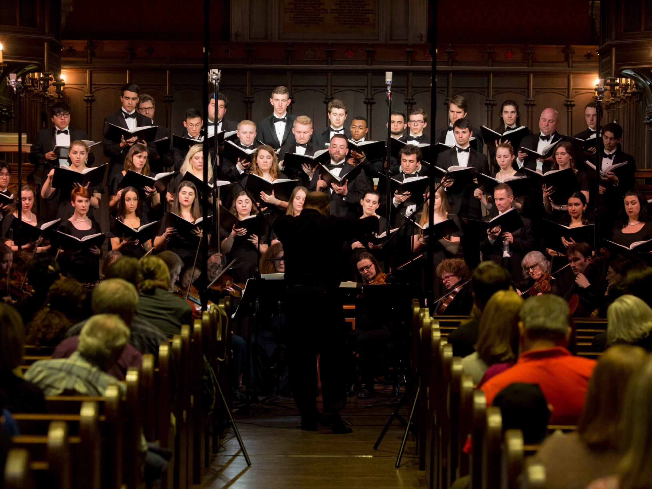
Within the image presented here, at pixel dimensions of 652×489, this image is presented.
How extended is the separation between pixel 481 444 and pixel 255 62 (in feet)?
54.7

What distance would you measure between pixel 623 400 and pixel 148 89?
18.1m

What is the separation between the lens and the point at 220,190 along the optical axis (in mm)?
12688

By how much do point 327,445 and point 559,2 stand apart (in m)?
16.7

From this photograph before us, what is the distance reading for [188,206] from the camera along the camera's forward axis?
12295 mm

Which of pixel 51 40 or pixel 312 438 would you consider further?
pixel 51 40

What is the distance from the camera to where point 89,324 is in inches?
194

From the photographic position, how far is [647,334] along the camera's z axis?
17.3ft

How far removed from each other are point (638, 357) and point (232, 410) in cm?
632

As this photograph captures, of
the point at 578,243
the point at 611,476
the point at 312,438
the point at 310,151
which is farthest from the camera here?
the point at 310,151

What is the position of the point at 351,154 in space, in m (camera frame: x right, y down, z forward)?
(0.21, -0.73, 13.30)

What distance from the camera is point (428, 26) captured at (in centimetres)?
2231

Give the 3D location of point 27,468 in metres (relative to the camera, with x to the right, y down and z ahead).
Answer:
(-0.57, 0.43, 3.14)

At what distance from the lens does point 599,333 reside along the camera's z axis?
6622mm

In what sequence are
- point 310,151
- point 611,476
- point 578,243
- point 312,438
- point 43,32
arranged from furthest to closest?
point 43,32 > point 310,151 > point 578,243 > point 312,438 > point 611,476

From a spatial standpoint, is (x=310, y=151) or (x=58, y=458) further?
(x=310, y=151)

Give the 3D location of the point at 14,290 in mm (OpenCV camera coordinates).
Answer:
(-1976, 289, 10501)

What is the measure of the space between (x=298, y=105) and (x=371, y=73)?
3.29ft

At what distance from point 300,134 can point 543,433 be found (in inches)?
400

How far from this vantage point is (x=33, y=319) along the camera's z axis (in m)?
6.10

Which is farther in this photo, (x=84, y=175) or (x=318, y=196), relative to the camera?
(x=84, y=175)

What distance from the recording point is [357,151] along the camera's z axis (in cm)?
1309

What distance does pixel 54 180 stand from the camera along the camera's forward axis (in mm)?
12456
